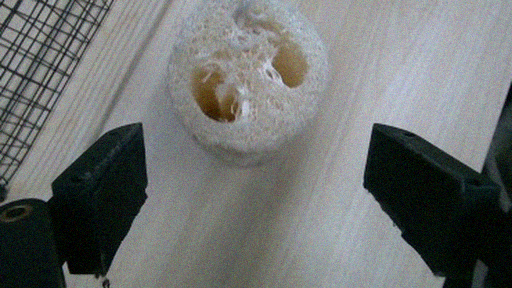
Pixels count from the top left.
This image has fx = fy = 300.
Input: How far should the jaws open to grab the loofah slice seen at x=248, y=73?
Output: 60 mm
